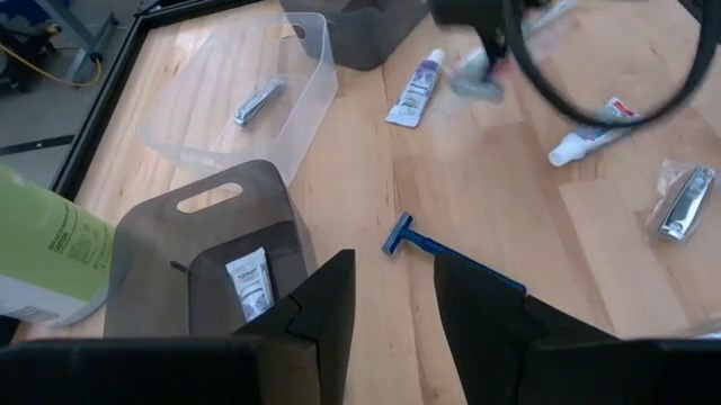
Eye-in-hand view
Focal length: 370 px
Point (51, 88) — depth?
[A] 134.4 cm [B] 230.6 cm

[B]

Distance of point (232, 48) relative to point (579, 375)?
[A] 257.4 cm [B] 28.4 cm [C] 123.4 cm [D] 59.2 cm

[D]

depth check: point (579, 375) beyond point (581, 29)?
[A] No [B] Yes

[A]

Is point (450, 363) at less than 20 cm from the camera?
[A] Yes [B] No

[B]

